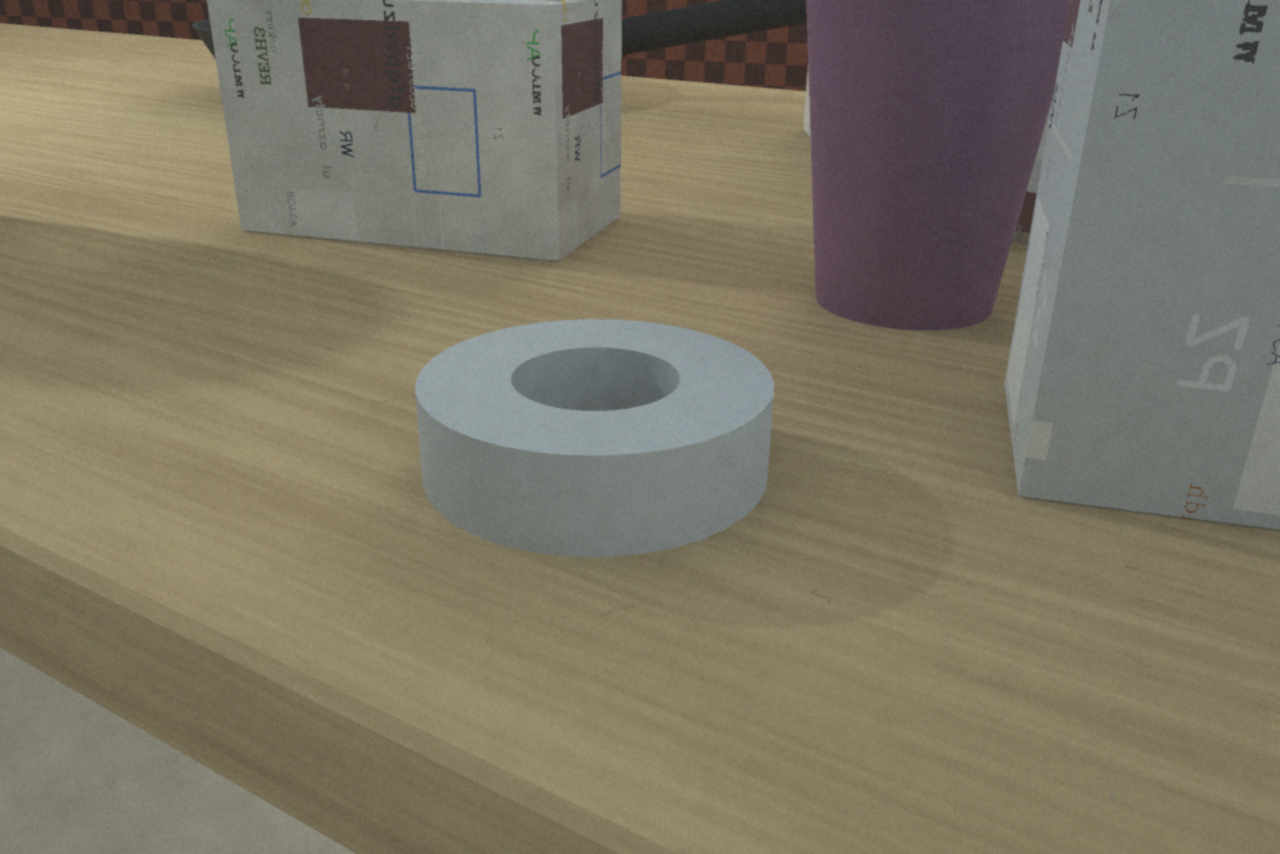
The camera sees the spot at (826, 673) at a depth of 6 in.
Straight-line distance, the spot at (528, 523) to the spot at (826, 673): 2 in.
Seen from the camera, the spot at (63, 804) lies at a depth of 36 in.
